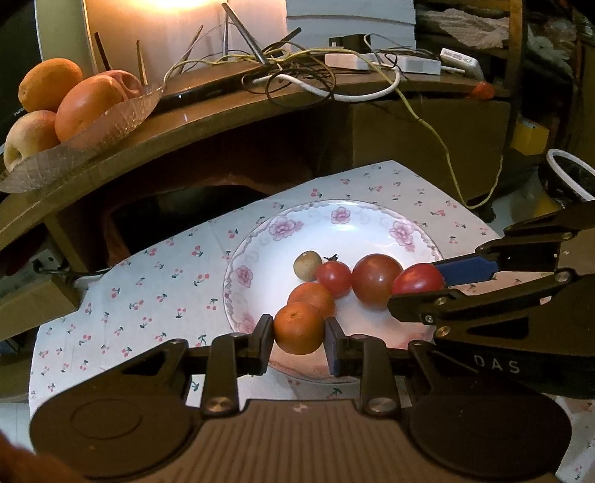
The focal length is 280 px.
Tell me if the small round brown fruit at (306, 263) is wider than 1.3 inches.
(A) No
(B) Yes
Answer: A
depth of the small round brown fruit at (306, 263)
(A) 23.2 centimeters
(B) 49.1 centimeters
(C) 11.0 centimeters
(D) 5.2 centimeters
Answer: A
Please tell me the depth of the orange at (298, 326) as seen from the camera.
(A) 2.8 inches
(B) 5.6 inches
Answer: B
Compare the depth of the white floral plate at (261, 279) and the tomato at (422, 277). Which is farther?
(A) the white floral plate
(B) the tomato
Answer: A
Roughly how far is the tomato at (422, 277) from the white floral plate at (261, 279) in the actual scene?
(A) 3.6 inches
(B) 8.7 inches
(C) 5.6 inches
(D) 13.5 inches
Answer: C
